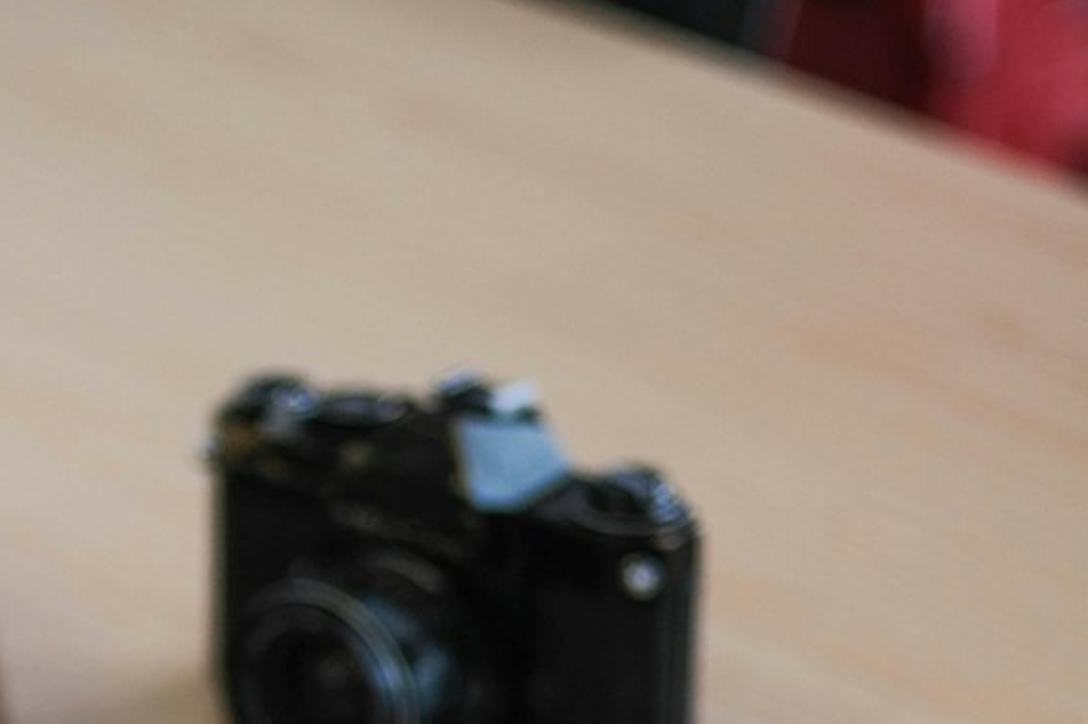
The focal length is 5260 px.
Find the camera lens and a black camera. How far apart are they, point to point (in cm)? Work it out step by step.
Camera lens: at (349, 683), depth ≈ 127.8 cm
Black camera: at (444, 594), depth ≈ 128.5 cm
Difference across the image ≈ 3.2 cm
Depth difference = 128.5 - 127.8 = 0.7 cm
Distance = √(difference across the image² + depth difference²) = √(3.2² + 0.7²) = 3.3 cm
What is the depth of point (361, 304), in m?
1.656
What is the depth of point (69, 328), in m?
1.630
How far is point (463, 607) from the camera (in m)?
1.288
